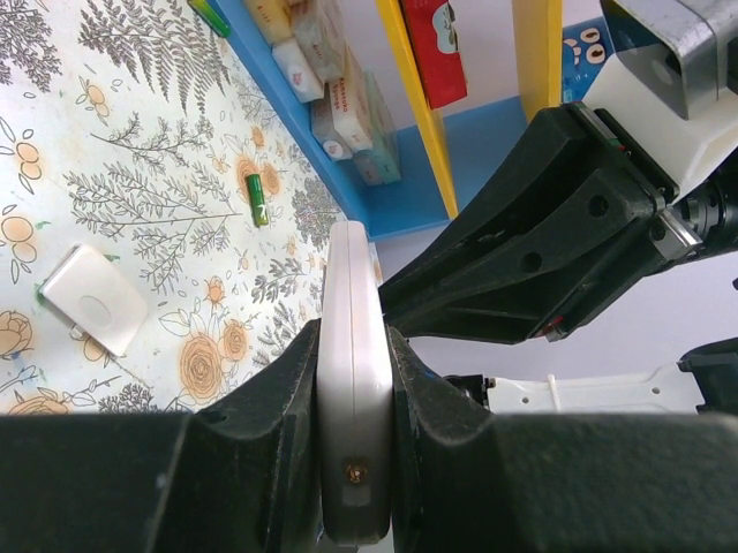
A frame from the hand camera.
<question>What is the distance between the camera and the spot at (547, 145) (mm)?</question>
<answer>Estimated at 178 mm.</answer>
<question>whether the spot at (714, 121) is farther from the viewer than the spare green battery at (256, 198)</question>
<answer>no</answer>
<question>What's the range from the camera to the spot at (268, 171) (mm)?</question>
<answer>418 mm from the camera.</answer>
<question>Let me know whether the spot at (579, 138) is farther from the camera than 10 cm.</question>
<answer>yes</answer>
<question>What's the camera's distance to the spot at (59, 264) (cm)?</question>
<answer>Roughly 20.0 cm.</answer>
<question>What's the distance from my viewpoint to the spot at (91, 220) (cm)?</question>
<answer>Roughly 22.1 cm from the viewpoint.</answer>
